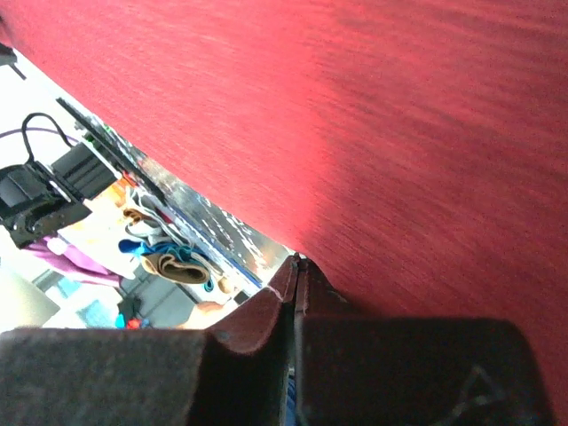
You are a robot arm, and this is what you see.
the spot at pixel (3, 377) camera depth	3.3 cm
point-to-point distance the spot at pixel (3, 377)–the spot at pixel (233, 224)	22.1 cm
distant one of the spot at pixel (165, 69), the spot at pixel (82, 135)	The spot at pixel (82, 135)
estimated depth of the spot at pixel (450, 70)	5.1 cm
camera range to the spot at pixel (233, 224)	25.4 cm
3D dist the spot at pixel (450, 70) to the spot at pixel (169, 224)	79.0 cm
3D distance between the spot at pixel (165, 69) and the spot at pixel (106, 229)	78.6 cm
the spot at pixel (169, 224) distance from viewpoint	79.9 cm
